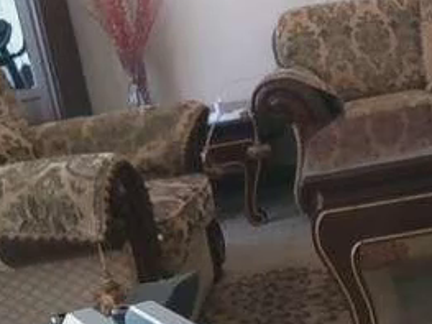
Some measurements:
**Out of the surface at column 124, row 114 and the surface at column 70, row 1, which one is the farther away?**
the surface at column 70, row 1

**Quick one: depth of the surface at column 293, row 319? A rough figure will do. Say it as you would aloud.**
one hundred ninety-eight centimetres

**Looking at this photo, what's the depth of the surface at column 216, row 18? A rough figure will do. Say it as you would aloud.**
three hundred sixty-four centimetres

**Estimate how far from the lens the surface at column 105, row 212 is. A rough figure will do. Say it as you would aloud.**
one hundred thirty-seven centimetres

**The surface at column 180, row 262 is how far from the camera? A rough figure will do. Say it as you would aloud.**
one hundred seventy-six centimetres

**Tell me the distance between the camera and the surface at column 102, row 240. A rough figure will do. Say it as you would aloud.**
one hundred thirty-eight centimetres

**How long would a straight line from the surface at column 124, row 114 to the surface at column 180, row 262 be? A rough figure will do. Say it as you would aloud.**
seventy-eight centimetres

